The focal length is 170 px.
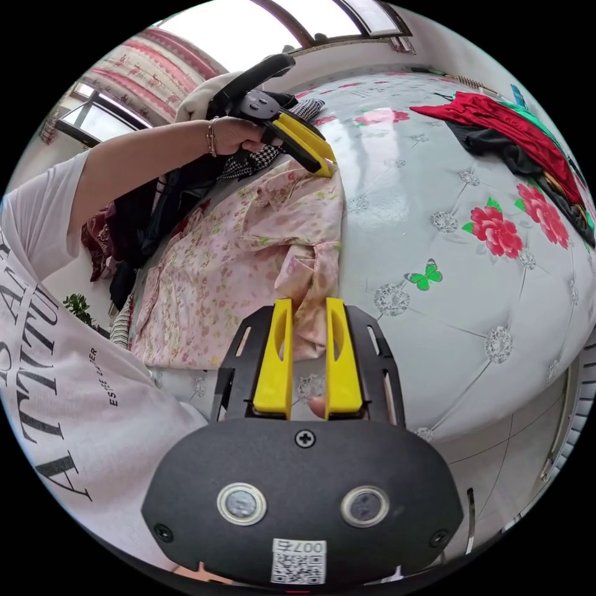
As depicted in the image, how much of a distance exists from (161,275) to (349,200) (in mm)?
552

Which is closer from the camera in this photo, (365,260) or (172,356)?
(365,260)

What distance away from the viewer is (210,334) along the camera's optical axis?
0.256 m

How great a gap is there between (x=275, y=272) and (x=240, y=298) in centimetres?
6.8

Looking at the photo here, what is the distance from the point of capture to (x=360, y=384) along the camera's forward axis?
65mm

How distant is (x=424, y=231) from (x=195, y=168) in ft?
2.099

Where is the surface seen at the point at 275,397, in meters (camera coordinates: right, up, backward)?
(-0.010, -0.036, -0.062)

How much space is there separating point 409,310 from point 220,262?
0.305m

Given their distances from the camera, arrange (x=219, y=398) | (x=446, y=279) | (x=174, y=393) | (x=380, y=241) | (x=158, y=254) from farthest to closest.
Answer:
(x=158, y=254)
(x=174, y=393)
(x=380, y=241)
(x=446, y=279)
(x=219, y=398)

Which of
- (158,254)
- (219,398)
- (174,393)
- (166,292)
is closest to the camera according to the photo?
(219,398)

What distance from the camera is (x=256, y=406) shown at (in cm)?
5.9

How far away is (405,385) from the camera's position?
13.3cm

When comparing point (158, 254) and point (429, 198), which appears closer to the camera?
point (429, 198)

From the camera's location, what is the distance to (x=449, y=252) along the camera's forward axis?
14.4cm

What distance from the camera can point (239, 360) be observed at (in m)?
0.076

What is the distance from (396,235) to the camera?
0.177m

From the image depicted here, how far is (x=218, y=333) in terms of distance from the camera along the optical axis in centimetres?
24.9

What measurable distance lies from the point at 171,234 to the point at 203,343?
2.059 feet

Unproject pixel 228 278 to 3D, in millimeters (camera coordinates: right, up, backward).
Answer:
(-116, 41, -265)

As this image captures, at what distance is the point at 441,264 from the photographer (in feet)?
0.477

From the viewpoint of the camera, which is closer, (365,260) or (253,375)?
(253,375)

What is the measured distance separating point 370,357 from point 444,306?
0.125 m

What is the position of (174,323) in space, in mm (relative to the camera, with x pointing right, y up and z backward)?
(-295, -46, -344)
